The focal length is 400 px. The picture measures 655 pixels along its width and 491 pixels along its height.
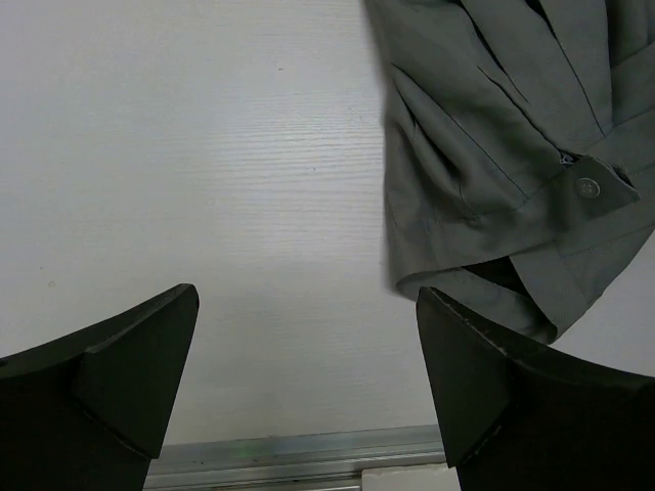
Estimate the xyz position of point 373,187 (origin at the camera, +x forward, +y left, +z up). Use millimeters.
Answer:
(323, -43, 50)

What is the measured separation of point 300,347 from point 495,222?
0.588 feet

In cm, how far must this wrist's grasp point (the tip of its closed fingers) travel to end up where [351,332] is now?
18.1

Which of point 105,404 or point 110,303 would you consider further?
point 110,303

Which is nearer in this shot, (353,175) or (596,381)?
(596,381)

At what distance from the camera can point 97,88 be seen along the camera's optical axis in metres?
0.31

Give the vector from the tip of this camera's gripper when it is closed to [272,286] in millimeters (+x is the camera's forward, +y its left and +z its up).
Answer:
(167, 31, -13)

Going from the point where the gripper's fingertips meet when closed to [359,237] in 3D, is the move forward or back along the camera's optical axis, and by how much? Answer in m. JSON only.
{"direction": "forward", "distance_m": 0.172}

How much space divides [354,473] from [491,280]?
0.625 feet

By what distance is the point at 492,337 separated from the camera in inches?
3.68

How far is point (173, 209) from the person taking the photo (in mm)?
310

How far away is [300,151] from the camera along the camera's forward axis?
0.32m

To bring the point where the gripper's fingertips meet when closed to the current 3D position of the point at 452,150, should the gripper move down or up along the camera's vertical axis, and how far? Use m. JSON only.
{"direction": "up", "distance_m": 0.087}

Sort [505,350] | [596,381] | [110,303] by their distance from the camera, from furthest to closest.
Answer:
[110,303], [505,350], [596,381]

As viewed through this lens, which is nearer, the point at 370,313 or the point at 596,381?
the point at 596,381

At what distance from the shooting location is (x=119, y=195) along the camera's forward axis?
30.7 centimetres

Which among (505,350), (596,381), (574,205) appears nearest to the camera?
(596,381)

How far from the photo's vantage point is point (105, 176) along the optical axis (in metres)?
0.31

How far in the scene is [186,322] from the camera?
0.14 m

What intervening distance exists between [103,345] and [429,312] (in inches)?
3.76

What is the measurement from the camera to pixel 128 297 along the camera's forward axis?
30.8cm

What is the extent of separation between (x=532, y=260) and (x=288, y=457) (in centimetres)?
24.9

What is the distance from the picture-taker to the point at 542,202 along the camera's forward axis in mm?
287

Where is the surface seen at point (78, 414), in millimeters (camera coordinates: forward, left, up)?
(79, 48, -33)

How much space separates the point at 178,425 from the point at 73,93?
0.879 feet

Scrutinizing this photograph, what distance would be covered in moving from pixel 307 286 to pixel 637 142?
0.29m

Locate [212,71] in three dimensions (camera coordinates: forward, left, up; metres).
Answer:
(0.313, 0.084, 0.140)
